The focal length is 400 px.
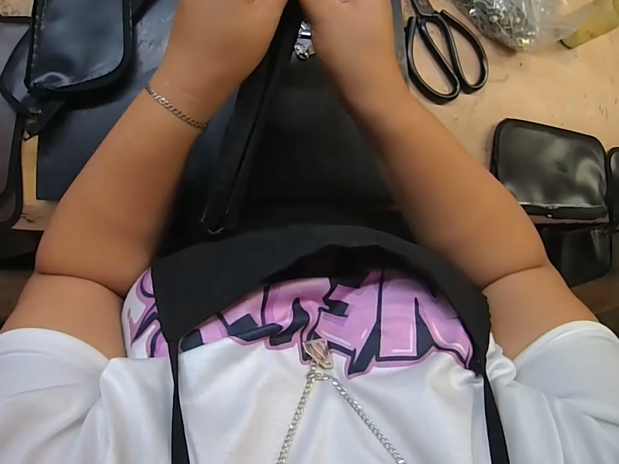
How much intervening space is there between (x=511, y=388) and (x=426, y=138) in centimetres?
18.0

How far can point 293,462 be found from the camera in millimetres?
177

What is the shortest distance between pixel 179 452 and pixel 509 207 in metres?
0.30

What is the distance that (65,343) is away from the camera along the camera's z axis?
0.20m

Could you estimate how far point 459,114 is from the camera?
1.422 ft

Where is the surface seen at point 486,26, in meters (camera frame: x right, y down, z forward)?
(0.225, -0.253, 0.416)

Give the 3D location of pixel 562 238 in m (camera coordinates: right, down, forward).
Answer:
(0.537, 0.026, 0.721)

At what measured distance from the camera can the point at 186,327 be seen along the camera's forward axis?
8.67 inches

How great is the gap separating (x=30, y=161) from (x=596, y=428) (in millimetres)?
545

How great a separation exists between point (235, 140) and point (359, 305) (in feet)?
0.46

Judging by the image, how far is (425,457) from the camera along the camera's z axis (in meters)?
0.17

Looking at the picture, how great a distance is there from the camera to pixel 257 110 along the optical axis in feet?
0.88

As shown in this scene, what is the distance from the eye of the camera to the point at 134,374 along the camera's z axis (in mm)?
186

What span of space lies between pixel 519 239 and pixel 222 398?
26.2 centimetres

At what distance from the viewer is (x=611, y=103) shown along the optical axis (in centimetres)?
47.5

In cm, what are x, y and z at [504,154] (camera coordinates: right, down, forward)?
(24.3, -9.1, 44.5)

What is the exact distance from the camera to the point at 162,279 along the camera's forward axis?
0.825ft
